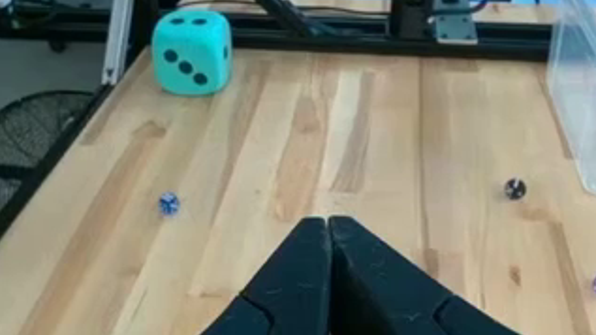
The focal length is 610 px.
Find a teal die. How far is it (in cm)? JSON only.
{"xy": [192, 34], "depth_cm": 69.7}
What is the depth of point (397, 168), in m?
0.61
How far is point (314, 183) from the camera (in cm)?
59.6
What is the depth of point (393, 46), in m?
0.79
